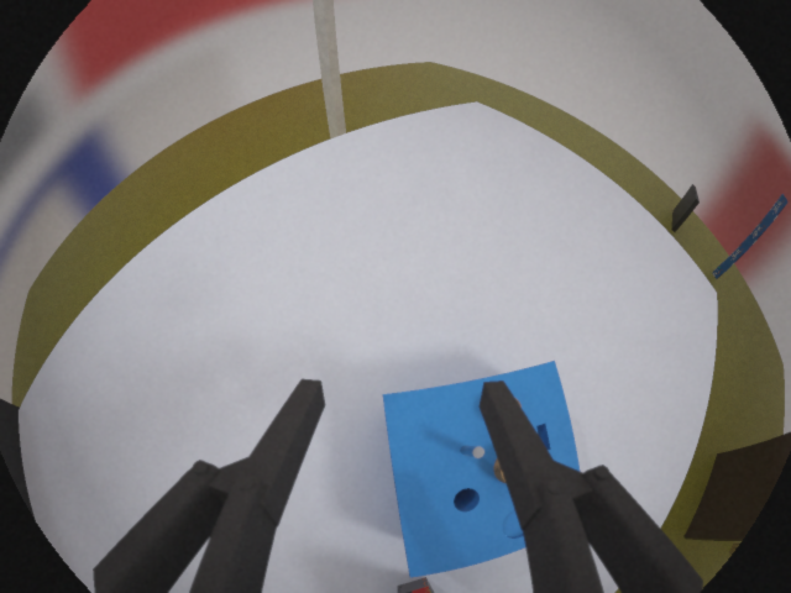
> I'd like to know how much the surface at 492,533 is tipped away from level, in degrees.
approximately 0°
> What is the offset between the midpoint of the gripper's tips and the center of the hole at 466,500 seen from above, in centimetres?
approximately 7 centimeters
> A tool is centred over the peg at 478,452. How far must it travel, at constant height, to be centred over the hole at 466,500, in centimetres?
approximately 3 centimeters
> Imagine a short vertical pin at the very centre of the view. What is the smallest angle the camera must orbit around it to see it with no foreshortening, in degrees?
approximately 60°
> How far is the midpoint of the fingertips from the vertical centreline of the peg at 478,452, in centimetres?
approximately 4 centimeters
